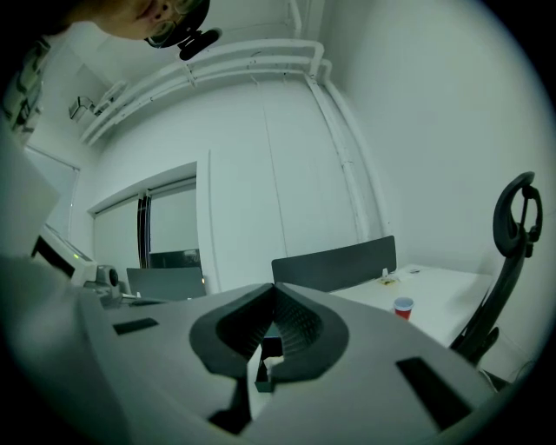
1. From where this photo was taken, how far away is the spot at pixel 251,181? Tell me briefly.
The depth is 87.6 cm.
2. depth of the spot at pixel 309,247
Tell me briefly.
That's 82.2 cm.
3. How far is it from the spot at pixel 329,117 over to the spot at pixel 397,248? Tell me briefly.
~117.8 cm
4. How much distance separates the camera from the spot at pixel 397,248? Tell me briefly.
About 76.0 cm from the camera.
